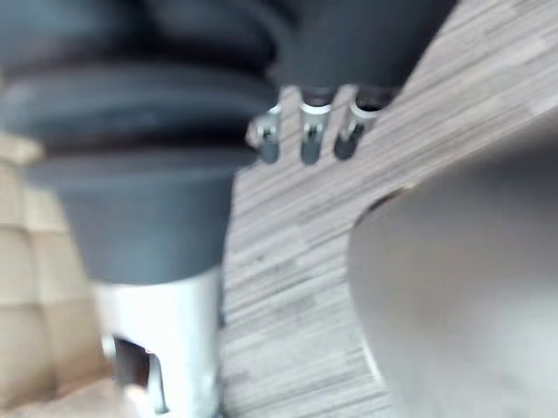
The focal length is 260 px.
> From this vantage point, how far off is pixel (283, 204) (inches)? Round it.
Pixel (283, 204) sits about 24 in away.
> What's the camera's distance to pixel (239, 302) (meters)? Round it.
Approximately 0.60 m.
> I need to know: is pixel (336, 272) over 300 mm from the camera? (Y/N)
Y
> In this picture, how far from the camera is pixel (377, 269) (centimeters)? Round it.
Pixel (377, 269) sits about 9 cm away.
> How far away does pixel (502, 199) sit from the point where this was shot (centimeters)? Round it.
6 cm.
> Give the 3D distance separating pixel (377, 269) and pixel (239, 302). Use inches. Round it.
Roughly 21 in in a straight line.
